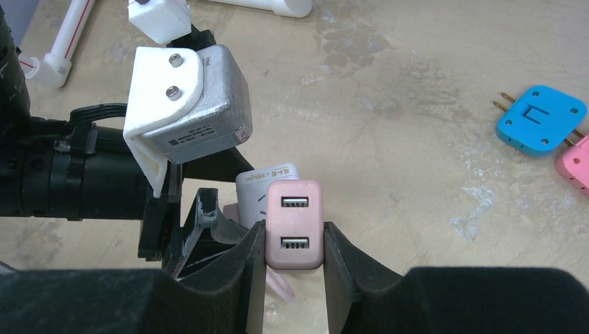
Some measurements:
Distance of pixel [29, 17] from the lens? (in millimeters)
It's roughly 535 mm from the lens.
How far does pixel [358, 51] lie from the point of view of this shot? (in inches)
I'd estimate 14.7 in.
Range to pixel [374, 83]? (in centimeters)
I'd estimate 36.2 cm.
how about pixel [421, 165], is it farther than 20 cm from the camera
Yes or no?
Yes
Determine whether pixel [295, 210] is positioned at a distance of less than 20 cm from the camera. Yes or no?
Yes
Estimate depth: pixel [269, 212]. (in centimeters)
13.5 cm, roughly.
